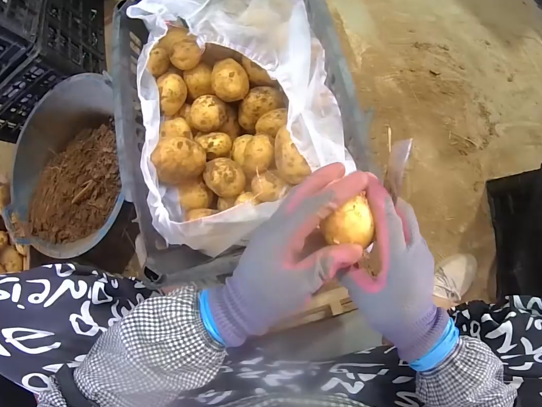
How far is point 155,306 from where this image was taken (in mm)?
247

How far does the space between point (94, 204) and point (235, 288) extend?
56.1cm

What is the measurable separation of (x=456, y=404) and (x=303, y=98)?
407 millimetres

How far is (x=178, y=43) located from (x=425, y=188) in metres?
0.578

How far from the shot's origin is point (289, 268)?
23.6 centimetres

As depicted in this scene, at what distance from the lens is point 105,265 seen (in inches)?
28.86

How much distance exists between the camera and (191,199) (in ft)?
1.770

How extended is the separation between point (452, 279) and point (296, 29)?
56.5 cm

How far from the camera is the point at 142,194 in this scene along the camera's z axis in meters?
0.426

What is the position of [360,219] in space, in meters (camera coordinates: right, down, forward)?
(0.068, 0.011, 0.235)

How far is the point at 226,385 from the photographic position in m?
0.329

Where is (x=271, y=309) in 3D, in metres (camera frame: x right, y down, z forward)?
(0.000, 0.083, 0.238)

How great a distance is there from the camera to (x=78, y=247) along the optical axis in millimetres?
574

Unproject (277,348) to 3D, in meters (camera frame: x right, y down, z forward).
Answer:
(0.007, 0.230, 0.465)

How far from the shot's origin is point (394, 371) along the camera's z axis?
1.087ft

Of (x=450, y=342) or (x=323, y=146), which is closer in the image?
(x=450, y=342)

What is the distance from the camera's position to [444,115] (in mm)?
636

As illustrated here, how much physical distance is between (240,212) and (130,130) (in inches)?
8.80

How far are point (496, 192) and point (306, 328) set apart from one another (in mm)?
551
